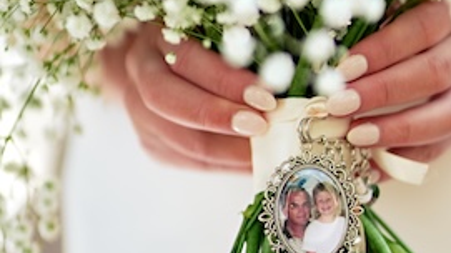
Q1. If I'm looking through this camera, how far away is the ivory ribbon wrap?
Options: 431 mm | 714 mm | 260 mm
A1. 714 mm

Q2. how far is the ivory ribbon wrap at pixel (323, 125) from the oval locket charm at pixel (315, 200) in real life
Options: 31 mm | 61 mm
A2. 31 mm

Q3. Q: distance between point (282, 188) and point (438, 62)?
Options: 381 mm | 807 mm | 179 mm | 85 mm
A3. 85 mm

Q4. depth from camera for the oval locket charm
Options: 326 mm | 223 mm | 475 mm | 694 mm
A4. 694 mm

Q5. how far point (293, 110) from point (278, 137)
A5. 14 mm

